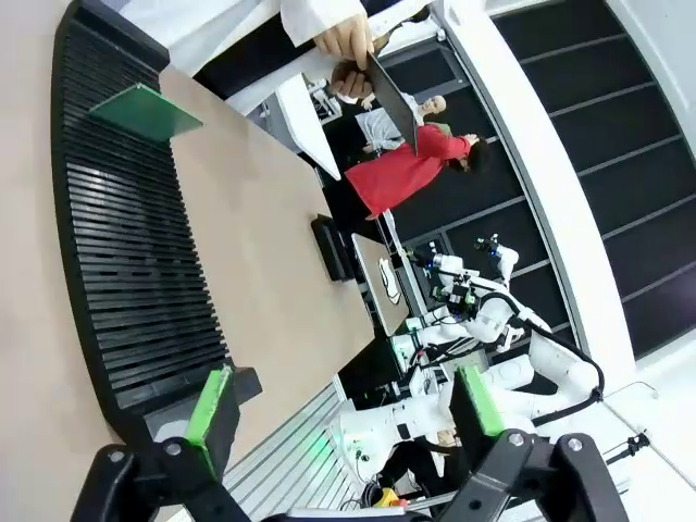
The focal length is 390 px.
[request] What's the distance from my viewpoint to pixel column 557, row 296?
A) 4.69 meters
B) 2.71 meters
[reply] A) 4.69 meters
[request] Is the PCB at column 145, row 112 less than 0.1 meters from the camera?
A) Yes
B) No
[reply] B) No
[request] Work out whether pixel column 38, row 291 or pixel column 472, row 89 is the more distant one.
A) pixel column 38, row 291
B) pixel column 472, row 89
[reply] B) pixel column 472, row 89
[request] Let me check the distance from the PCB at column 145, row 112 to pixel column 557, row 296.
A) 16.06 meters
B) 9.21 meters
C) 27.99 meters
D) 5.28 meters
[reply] D) 5.28 meters
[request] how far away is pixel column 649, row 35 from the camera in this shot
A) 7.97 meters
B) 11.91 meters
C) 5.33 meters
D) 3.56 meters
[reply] D) 3.56 meters
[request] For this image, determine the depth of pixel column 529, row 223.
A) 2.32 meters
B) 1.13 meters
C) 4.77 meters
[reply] C) 4.77 meters
